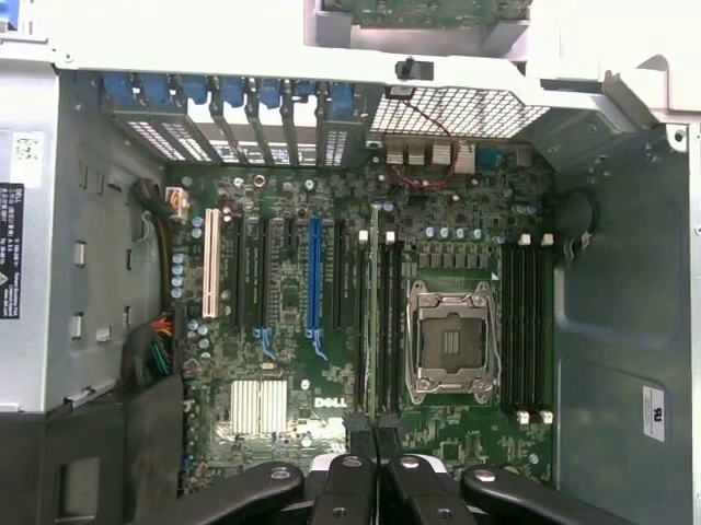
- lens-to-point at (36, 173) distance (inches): 8
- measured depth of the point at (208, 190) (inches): 14
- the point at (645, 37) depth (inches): 16
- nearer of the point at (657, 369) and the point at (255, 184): point at (657, 369)
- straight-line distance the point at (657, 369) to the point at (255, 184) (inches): 12
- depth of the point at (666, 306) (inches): 10
